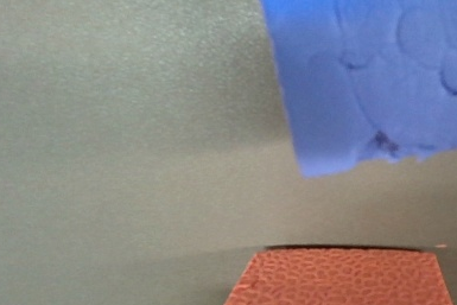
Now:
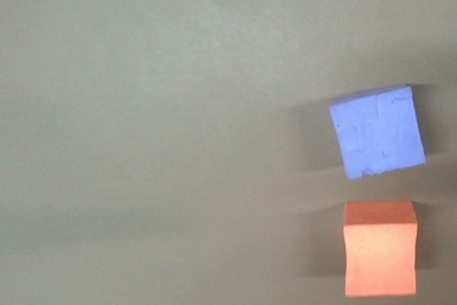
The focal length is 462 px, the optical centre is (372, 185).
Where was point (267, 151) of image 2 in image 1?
[98, 89]
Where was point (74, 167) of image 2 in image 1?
out of view
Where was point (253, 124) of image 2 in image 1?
[51, 5]
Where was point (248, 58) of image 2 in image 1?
out of view
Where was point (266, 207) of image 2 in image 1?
[104, 241]
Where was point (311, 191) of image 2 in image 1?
[223, 206]
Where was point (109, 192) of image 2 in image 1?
out of view
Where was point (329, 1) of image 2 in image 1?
out of view
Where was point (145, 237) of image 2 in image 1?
out of view
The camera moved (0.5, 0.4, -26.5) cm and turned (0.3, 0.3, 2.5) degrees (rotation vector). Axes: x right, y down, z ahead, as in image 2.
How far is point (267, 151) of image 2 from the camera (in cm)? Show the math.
In image 1: (98, 89)
Lens distortion: small
Without the rotation = (98, 89) rotated by (-0.3, -0.3, -2.5) degrees = (91, 103)
Disparity in x = 91 − 267 = -176 px
Pixels from centre = 91 − 372 = -281 px
Depth = (focal length × move right − pixels from centre × move ahead) / disparity = (462 × 0.5 − (-281) × (-26.5)) / (-176) = (231 − 7446.5) / (-176) = -7215.5 / (-176) = 41.0 cm
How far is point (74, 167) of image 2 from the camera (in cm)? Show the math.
In image 1: out of view, so can't triangulate
Estimated depth ≈ 40.9 cm
